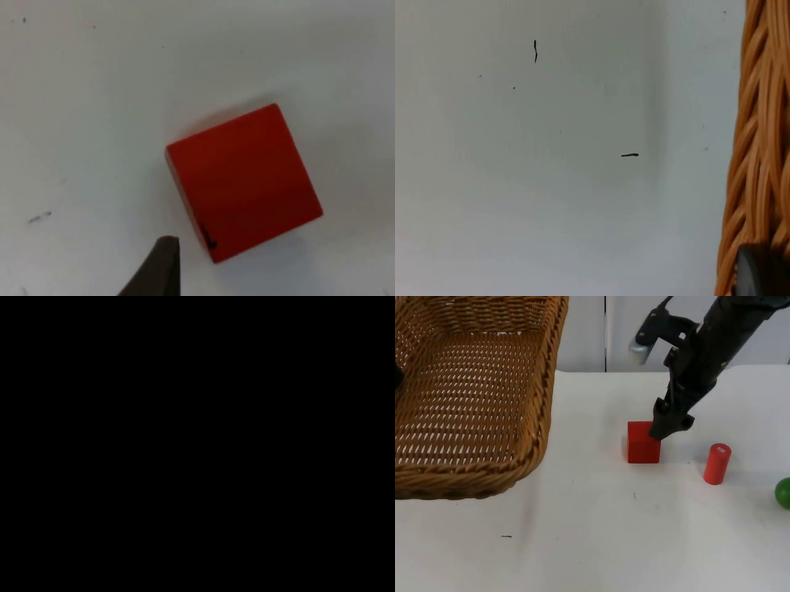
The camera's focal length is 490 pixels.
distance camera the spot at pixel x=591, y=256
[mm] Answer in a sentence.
Judging by eye, the spot at pixel x=591, y=256 is 353 millimeters from the camera.
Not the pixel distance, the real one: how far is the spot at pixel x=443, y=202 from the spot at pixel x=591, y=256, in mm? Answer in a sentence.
The Euclidean distance from the spot at pixel x=443, y=202 to the spot at pixel x=591, y=256 measures 112 millimeters.
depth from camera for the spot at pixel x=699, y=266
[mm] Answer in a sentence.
The image puts the spot at pixel x=699, y=266 at a depth of 395 millimeters.
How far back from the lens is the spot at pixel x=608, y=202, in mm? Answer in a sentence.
The spot at pixel x=608, y=202 is at a depth of 351 millimeters.
